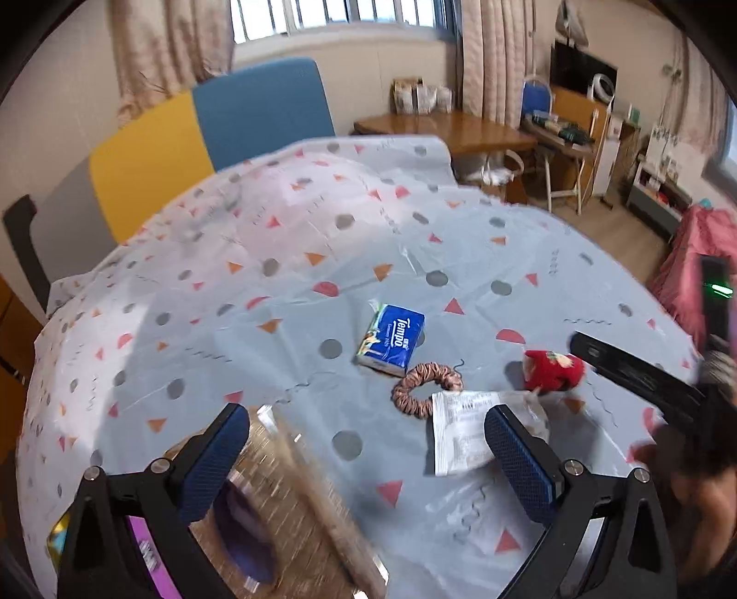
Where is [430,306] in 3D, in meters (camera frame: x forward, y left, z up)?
(0.359, -0.084, 0.020)

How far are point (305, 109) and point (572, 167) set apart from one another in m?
1.66

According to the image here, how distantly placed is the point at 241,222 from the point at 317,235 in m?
0.19

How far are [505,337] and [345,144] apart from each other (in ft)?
1.88

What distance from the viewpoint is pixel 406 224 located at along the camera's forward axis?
1.432 ft

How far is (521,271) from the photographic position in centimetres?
38.3

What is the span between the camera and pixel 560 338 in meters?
0.31

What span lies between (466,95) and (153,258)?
1.38 m

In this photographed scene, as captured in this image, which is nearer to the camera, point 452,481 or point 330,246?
point 452,481

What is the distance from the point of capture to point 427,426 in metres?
0.27

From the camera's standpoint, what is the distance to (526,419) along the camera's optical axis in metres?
0.23

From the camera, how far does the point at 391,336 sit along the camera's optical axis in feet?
1.00

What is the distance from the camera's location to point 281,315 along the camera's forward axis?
0.37 meters

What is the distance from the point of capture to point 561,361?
0.24 metres

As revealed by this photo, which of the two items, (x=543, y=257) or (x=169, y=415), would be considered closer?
(x=169, y=415)

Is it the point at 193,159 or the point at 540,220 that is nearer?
the point at 540,220

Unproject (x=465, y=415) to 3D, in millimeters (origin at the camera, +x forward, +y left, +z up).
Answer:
(247, -95, -88)

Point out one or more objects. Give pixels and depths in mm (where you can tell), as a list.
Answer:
- sock (552, 369): 243 mm
- purple box (152, 561)
- tissue pack (392, 340): 303 mm
- scrunchie (425, 389): 294 mm
- gold tissue box (285, 507): 144 mm
- packet (465, 430): 237 mm
